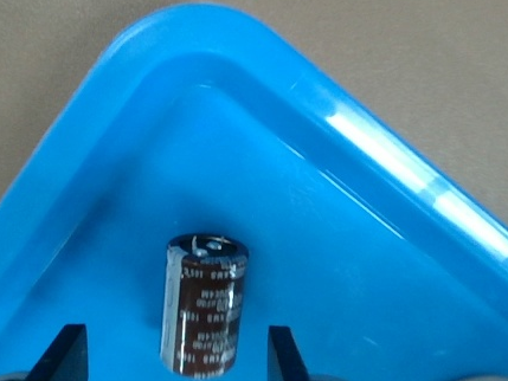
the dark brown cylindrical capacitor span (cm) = 5
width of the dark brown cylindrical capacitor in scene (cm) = 3
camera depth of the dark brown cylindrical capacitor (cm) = 16
